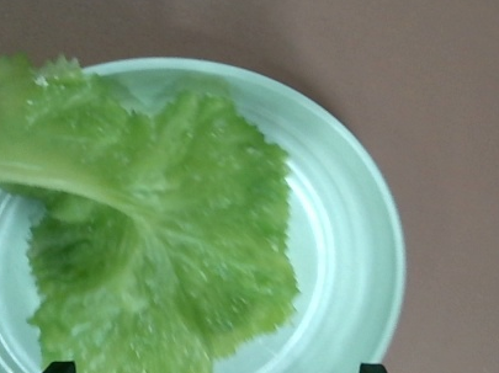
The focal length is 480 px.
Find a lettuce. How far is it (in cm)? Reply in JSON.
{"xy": [158, 248], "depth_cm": 18.9}
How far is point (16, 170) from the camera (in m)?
0.148
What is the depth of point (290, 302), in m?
0.215
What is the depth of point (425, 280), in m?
0.249
